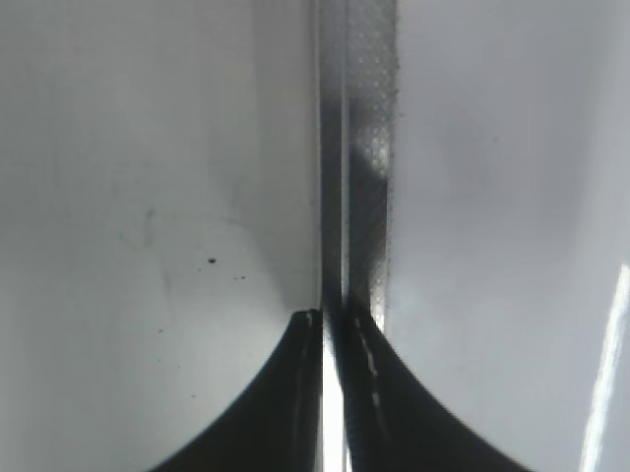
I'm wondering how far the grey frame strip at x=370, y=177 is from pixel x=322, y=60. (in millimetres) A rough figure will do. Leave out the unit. 28
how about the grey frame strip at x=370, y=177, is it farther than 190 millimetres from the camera No
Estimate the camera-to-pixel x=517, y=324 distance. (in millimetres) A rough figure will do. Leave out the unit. 127
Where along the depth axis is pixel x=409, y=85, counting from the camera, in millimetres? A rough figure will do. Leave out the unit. 106
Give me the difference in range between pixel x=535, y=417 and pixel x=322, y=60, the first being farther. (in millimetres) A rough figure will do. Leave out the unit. 33
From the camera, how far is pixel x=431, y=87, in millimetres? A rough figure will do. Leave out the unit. 106
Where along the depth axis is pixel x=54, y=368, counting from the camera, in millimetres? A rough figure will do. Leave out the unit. 129
